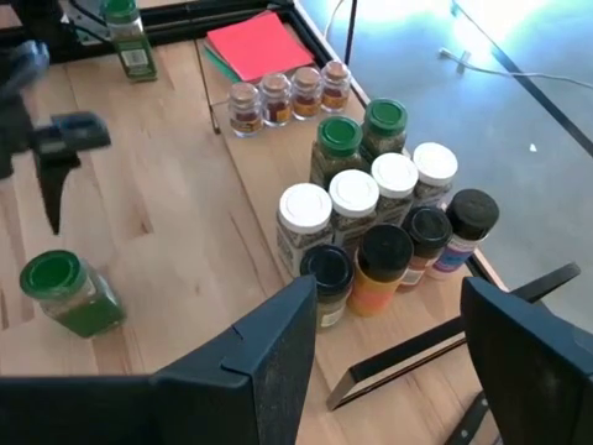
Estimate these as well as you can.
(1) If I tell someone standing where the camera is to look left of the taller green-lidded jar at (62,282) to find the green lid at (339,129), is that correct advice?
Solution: No
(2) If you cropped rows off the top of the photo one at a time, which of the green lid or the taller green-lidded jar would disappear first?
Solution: The green lid
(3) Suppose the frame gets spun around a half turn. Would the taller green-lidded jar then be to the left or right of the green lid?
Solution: Right
